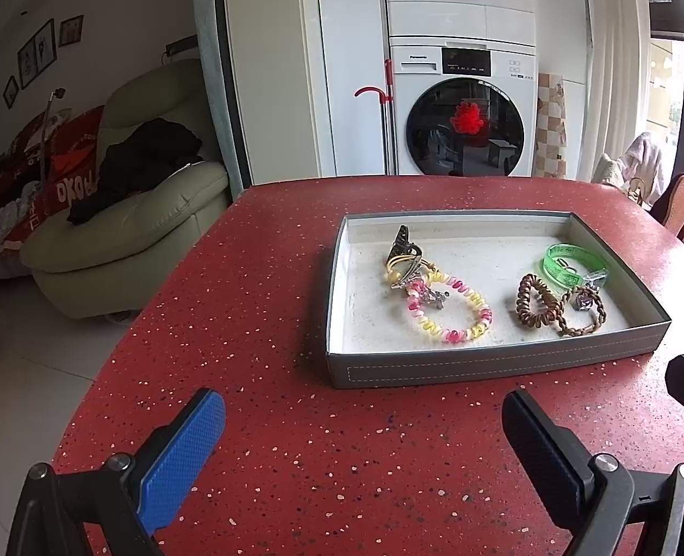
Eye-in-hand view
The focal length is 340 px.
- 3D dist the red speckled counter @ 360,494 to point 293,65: 1116 millimeters.
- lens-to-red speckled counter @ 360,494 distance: 161 millimeters.
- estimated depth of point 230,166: 1167 millimeters.
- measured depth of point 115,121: 1305 millimeters.
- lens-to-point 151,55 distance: 1533 millimeters.
